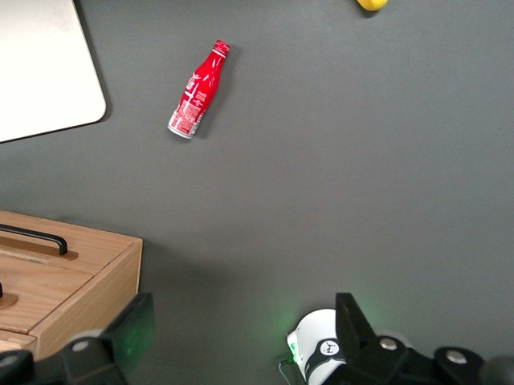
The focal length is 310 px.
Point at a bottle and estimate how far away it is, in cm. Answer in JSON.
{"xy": [204, 82], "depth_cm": 55.6}
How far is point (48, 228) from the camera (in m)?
0.654
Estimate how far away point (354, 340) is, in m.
0.109
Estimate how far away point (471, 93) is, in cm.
59.7
